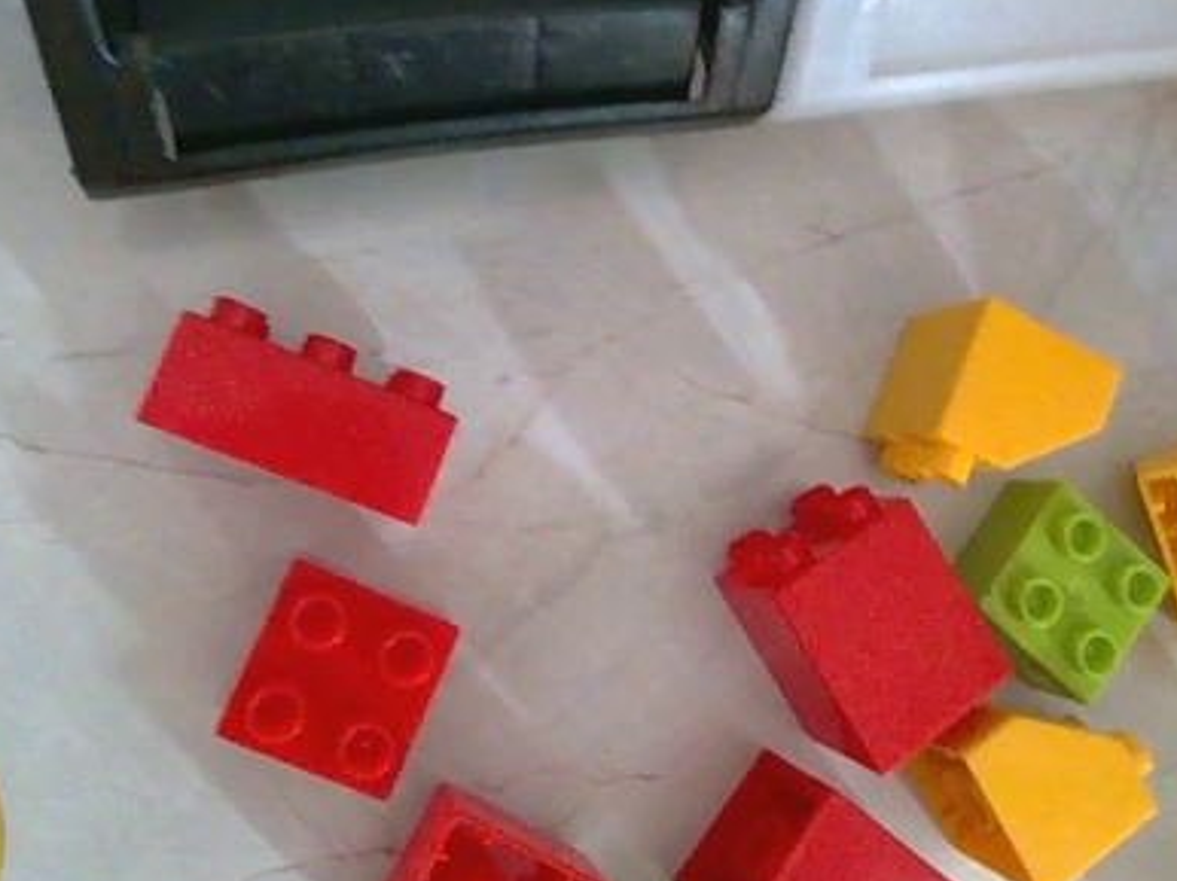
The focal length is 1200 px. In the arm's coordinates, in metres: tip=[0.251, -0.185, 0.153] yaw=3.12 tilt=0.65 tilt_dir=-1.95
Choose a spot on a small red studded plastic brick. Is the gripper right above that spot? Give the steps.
Small red studded plastic brick: at (346, 666)
Where the gripper would land: (412, 643)
Error right in the picture ≈ -0.011 m
Error up in the picture ≈ -0.003 m
Picture right, in the arm's axes = (cos(yaw), sin(yaw)) = (cos(3.12), sin(3.12)) = (-1.000, 0.022)
Picture up, in the arm's axes = (-sin(yaw), cos(yaw)) = (-0.022, -1.000)
Move = error right × picture right + error up × picture up = -0.011 × (-1.000, 0.022) + (-0.003) × (-0.022, -1.000) = (0.011, 0.003) m
Target = tip + move = (0.251, -0.185) + (0.011, 0.003) = (0.262, -0.182) m
Length of the move = √(0.011² + 0.003²) = 0.011 m
Lined up (within 0.02 m)? 0.011 < 0.02, so yes
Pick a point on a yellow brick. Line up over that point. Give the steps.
Yellow brick: at (989, 391)
Where the gripper would land: (412, 643)
Error right in the picture ≈ 0.104 m
Error up in the picture ≈ 0.044 m
Picture right, in the arm's axes = (cos(yaw), sin(yaw)) = (cos(3.12), sin(3.12)) = (-1.000, 0.022)
Picture up, in the arm's axes = (-sin(yaw), cos(yaw)) = (-0.022, -1.000)
Move = error right × picture right + error up × picture up = 0.104 × (-1.000, 0.022) + 0.044 × (-0.022, -1.000) = (-0.105, -0.042) m
Target = tip + move = (0.251, -0.185) + (-0.105, -0.042) = (0.146, -0.227) m
Length of the move = √((-0.105)² + (-0.042)²) = 0.113 m
Lined up before the move (within 0.02 m)? 0.113 ≥ 0.02, so no
